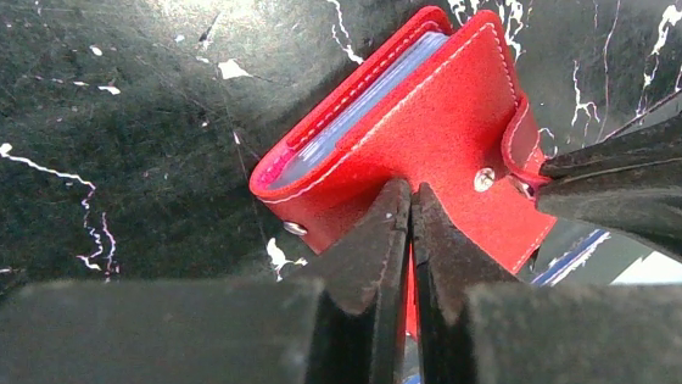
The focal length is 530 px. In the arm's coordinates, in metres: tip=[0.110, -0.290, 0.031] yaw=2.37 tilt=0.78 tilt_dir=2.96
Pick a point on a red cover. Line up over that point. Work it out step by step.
Red cover: pixel (453, 127)
Spot straight below the gripper: (371, 164)
Gap right in the picture ≈ 0.015 m
Gap up in the picture ≈ 0.016 m
Picture right, in the arm's axes = (cos(yaw), sin(yaw)) = (cos(2.37), sin(2.37)) = (-0.717, 0.697)
Picture up, in the arm's axes = (-sin(yaw), cos(yaw)) = (-0.697, -0.717)
Move = gap right · picture right + gap up · picture up = 0.015 · (-0.717, 0.697) + 0.016 · (-0.697, -0.717) = (-0.022, -0.001) m
New position = tip + move = (0.110, -0.290) + (-0.022, -0.001) = (0.088, -0.291) m
Distance to move = √((-0.022)² + (-0.001)²) = 0.022 m
Lined up already (within 0.02 m)? 0.022 ≥ 0.02, so no
